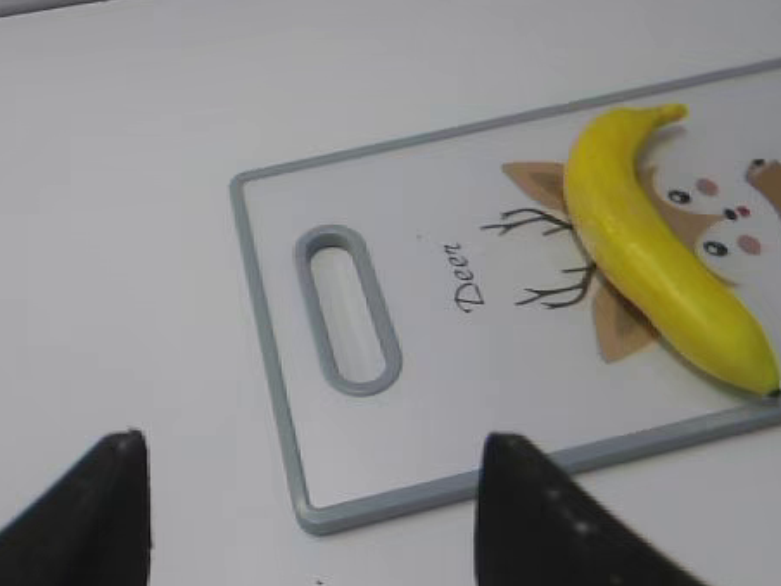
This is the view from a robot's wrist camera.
**To look directly at the banana, should a person facing the camera head-on turn right or left?**
left

**If the image gets a direction arrow showing which way the gripper must move to reach the banana, does it point left or right?**
right

